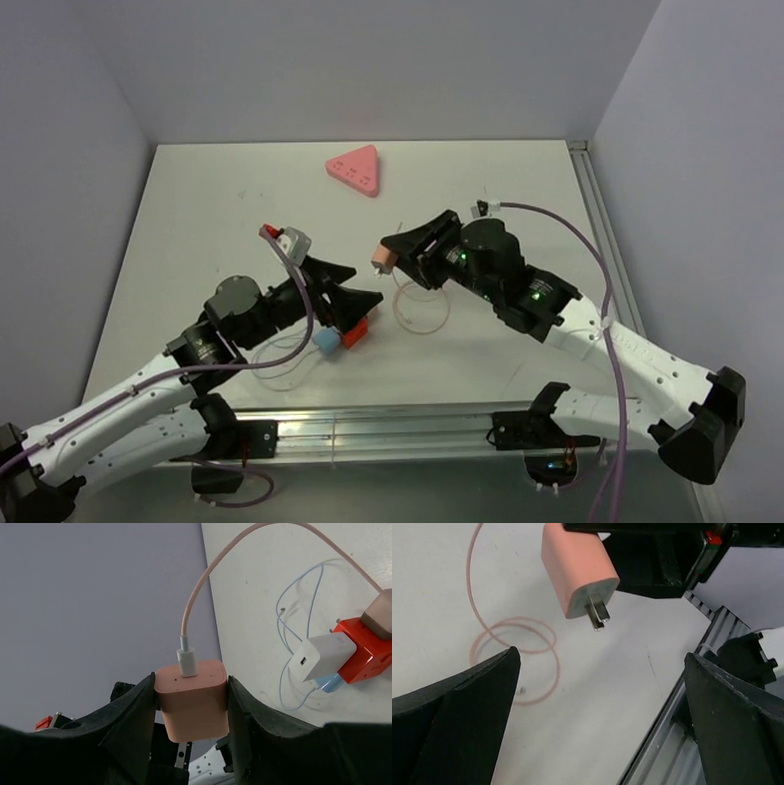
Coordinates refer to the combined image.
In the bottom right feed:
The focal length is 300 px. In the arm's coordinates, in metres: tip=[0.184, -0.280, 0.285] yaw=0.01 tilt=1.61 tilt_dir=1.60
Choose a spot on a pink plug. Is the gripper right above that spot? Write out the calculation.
Pink plug: pixel (580, 578)
Going straight down, the gripper lands at: (498, 782)
Gap right in the picture ≈ -0.024 m (measured parallel to the ground, though from here the point appears right of the landing spot)
Gap up in the picture ≈ 0.022 m
Picture right, in the arm's axes = (cos(yaw), sin(yaw)) = (cos(0.01), sin(0.01)) = (1.000, 0.010)
Picture up, in the arm's axes = (-sin(yaw), cos(yaw)) = (-0.010, 1.000)
Move = gap right × picture right + gap up × picture up = -0.024 × (1.000, 0.010) + 0.022 × (-0.010, 1.000) = (-0.024, 0.022) m
Goal = tip + move = (0.184, -0.280) + (-0.024, 0.022) = (0.160, -0.258) m
Distance to move = √((-0.024)² + 0.022²) = 0.033 m
Lined up (within 0.02 m)? 0.033 ≥ 0.02, so no
